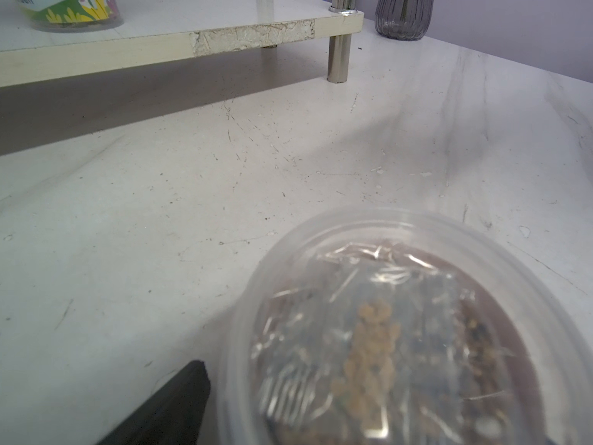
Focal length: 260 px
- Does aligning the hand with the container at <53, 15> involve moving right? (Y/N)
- N
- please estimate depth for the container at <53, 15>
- 15.9 cm
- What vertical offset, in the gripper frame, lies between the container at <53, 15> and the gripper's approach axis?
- 12.5 cm up
